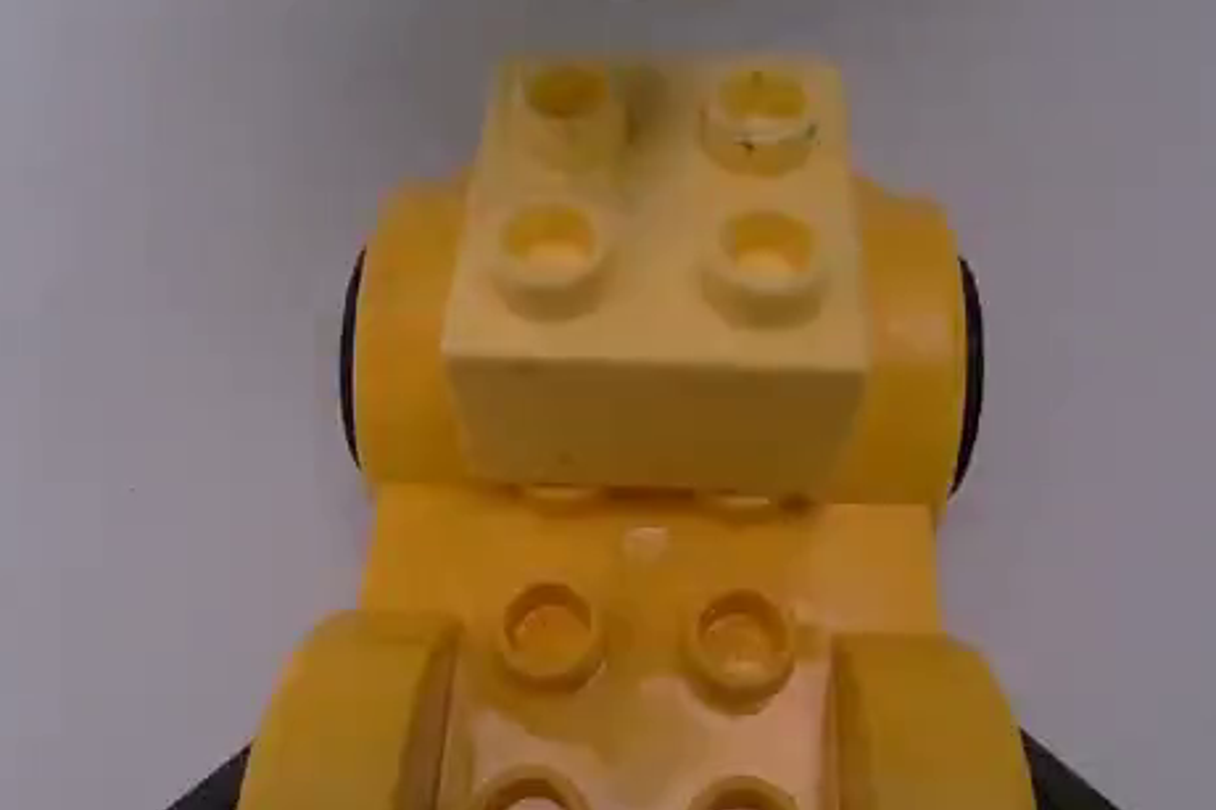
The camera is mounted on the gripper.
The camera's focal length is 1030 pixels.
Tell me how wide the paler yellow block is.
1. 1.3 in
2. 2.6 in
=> 1
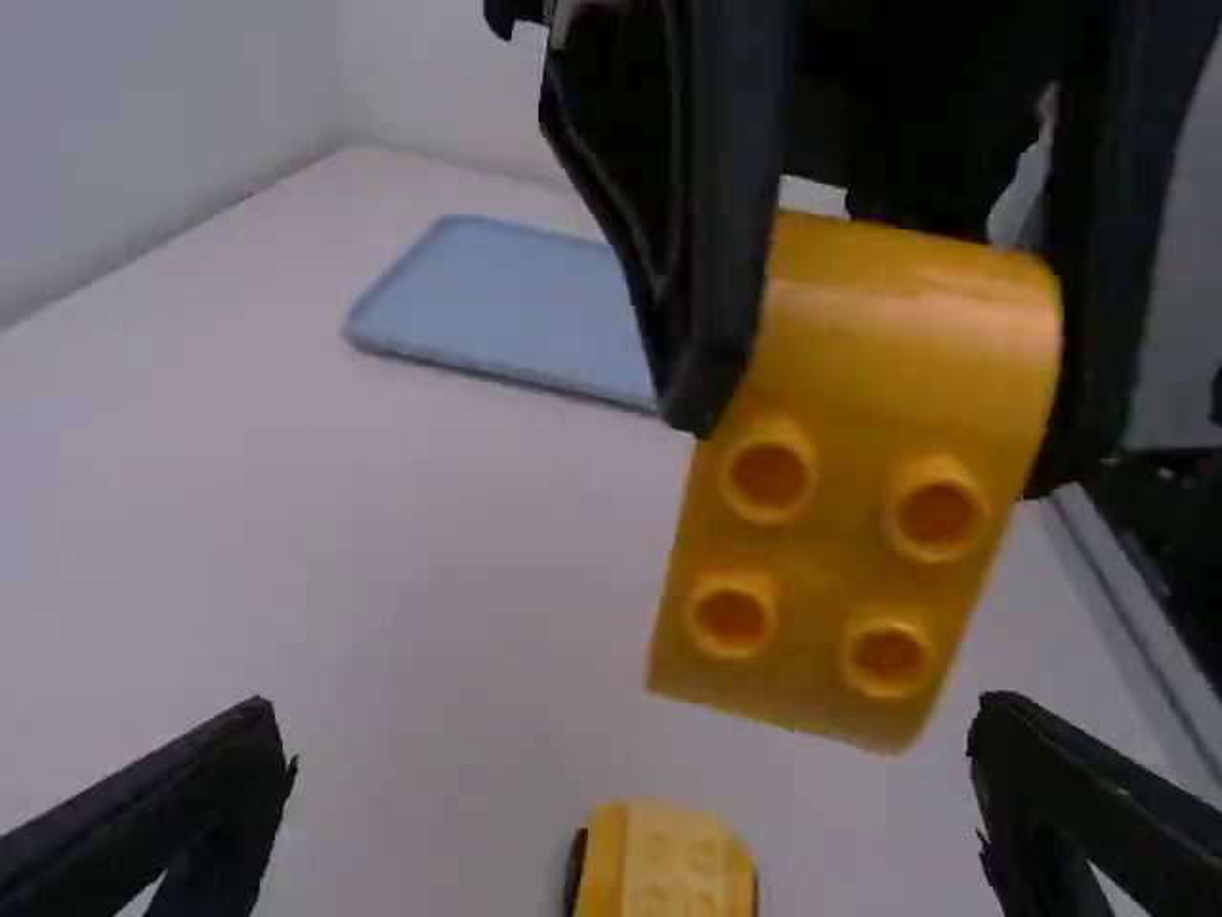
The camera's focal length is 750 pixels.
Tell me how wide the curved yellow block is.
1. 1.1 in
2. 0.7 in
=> 1
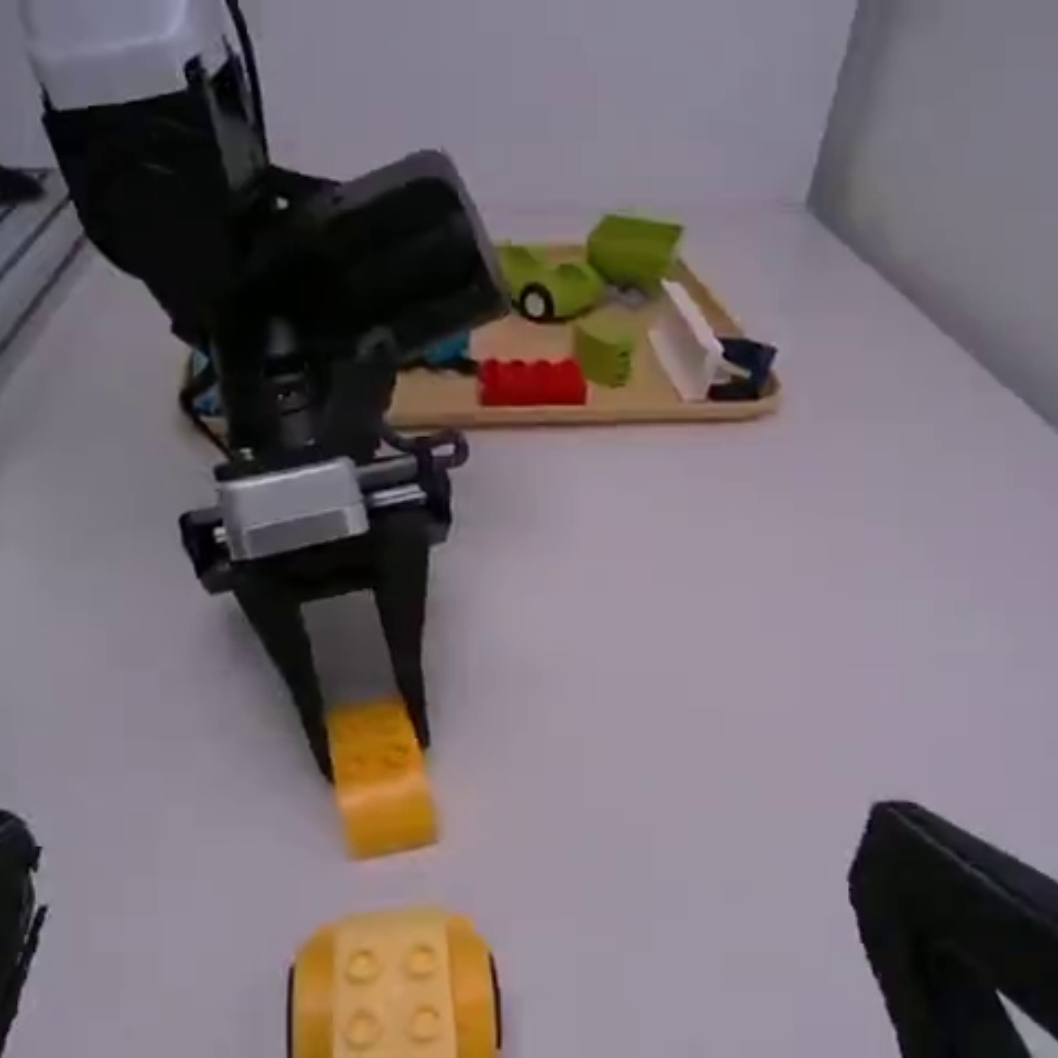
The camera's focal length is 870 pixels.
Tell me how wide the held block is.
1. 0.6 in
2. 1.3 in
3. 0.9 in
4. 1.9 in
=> 2
